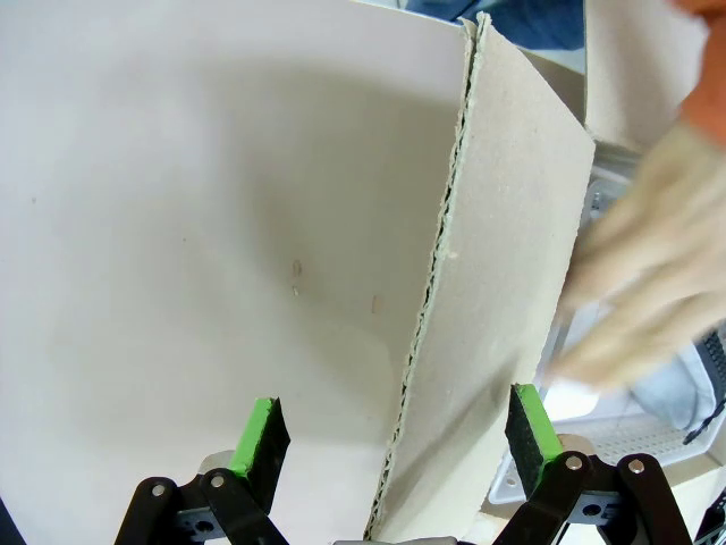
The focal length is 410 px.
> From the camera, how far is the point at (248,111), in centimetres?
22.2 cm
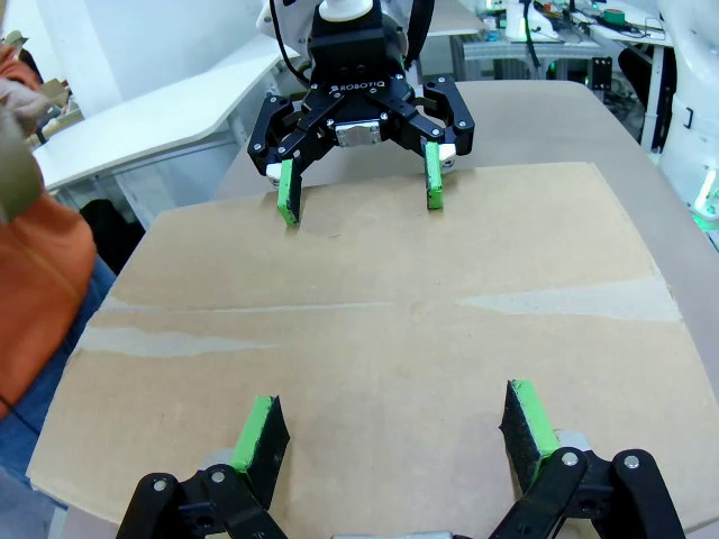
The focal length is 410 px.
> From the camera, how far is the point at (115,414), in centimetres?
17.1 cm
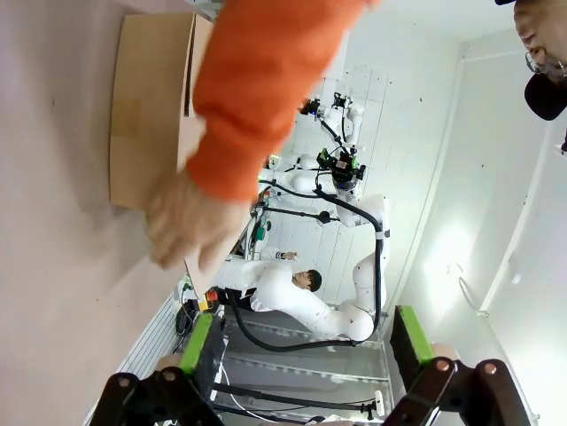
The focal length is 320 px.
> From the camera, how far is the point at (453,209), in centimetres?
277.1 cm
